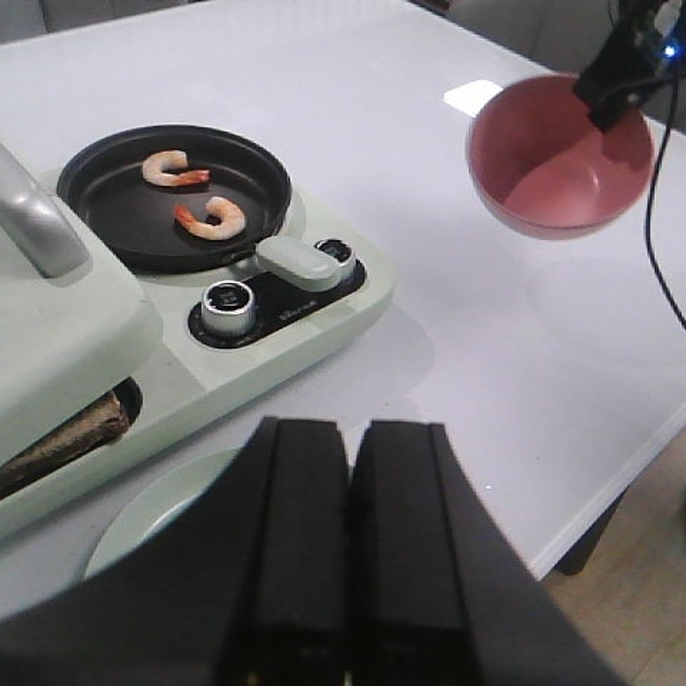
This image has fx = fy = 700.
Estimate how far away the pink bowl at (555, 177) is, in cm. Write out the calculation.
Real size ≈ 12.8 cm
Edges: (478, 116), (633, 201)
Apparent size = √((633 − 478)² + (201 − 116)²) = 177 px
Distance from the camera = focal length × real size / apparent size = 700 × 12.8 / 177 = 50.6 cm
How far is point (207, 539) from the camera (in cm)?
7.8
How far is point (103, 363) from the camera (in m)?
0.339
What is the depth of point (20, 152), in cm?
65.7
